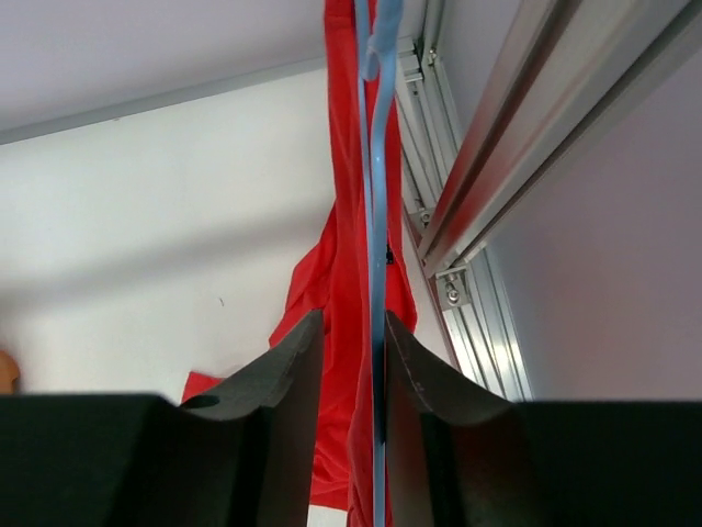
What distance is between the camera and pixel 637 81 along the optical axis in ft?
0.41

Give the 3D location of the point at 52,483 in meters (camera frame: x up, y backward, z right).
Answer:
(-0.015, -0.030, -0.021)

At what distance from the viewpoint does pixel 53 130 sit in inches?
23.49

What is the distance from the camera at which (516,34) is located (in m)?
0.14

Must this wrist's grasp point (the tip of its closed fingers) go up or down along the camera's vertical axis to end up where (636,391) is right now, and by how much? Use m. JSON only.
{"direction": "down", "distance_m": 0.065}

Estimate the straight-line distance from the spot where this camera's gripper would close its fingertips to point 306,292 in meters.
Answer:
0.36

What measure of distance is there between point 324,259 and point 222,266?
0.446 ft

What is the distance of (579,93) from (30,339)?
65.4 centimetres

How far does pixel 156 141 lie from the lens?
1.917ft

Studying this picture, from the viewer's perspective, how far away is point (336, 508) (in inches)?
19.10

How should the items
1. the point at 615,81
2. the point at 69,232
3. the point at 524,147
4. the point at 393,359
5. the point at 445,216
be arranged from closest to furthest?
the point at 393,359 → the point at 615,81 → the point at 524,147 → the point at 445,216 → the point at 69,232

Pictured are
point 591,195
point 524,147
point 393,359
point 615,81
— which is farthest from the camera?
point 591,195

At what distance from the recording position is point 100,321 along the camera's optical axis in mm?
544

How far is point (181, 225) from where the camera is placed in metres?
0.56

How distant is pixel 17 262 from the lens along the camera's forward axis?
0.56m

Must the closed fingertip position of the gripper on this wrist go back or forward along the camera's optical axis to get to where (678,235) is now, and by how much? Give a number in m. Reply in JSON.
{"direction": "forward", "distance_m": 0.069}

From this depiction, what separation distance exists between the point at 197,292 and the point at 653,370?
0.48 meters

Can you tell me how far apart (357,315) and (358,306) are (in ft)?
0.03

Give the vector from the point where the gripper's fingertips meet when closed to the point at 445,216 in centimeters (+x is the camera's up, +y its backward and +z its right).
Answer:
(5.7, -17.7, 7.3)

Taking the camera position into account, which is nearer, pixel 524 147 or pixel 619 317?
pixel 524 147

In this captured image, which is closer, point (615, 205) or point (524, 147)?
point (524, 147)

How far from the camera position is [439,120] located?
0.59 meters

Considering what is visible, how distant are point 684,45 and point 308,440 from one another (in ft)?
0.46

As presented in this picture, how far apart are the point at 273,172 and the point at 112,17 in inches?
9.44

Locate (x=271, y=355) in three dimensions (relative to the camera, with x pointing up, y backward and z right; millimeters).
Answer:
(-20, -102, -19)

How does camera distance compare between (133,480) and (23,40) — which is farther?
(23,40)

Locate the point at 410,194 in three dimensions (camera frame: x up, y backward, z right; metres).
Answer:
(0.089, -0.515, 0.070)
